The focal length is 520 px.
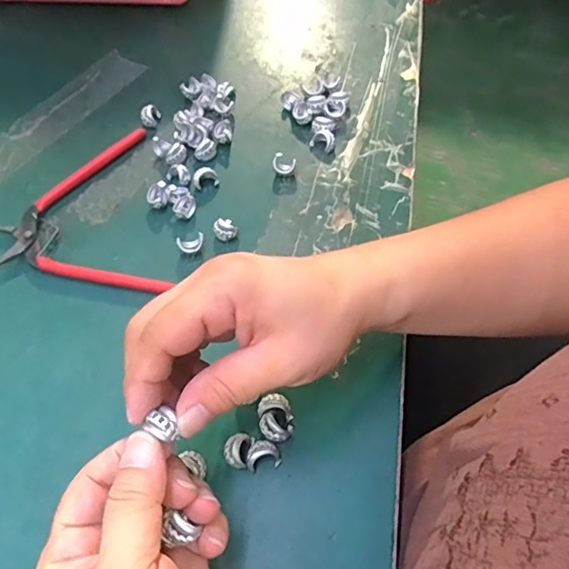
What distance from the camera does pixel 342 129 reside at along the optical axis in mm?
409

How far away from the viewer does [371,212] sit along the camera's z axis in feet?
1.22

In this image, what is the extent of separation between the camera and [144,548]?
0.617 ft

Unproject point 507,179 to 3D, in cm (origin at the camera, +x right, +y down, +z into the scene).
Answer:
(55.9, -26.5, 130.4)

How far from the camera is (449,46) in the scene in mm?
1479

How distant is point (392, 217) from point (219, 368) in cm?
19.6

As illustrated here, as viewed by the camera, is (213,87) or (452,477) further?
(213,87)

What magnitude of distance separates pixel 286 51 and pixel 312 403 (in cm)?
31.2

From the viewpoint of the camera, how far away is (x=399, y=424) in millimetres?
296

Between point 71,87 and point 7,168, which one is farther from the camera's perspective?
point 71,87

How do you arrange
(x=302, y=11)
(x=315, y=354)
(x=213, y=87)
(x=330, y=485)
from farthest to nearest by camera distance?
(x=302, y=11) → (x=213, y=87) → (x=330, y=485) → (x=315, y=354)

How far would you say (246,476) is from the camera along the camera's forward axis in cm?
28.5

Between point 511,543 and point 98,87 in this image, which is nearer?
point 511,543

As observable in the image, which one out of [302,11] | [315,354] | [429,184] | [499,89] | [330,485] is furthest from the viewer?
[499,89]

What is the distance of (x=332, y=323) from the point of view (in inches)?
8.91

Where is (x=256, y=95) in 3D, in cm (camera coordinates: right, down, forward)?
(-2.4, -15.7, 43.4)

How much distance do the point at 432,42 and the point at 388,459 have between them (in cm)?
145.8

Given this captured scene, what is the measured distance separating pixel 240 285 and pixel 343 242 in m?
0.16

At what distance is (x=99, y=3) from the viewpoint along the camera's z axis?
1.637 feet

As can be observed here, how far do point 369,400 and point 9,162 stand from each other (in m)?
0.33

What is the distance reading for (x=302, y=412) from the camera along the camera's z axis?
0.30 metres

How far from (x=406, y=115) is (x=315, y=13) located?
0.15 meters

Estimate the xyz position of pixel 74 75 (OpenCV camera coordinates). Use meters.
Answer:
(-0.181, -0.180, 0.450)
